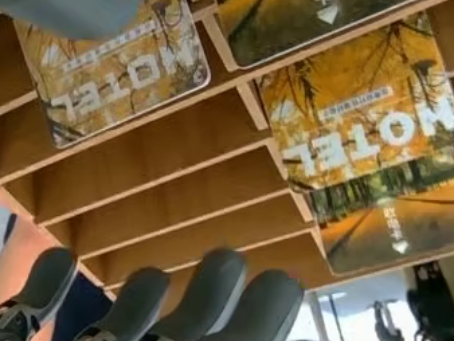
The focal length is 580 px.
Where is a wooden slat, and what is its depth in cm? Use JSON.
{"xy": [246, 228], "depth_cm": 23.8}
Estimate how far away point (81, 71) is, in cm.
17.5
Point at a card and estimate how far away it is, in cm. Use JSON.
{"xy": [108, 79], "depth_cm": 17.2}
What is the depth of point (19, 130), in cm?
21.2
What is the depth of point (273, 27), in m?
0.15
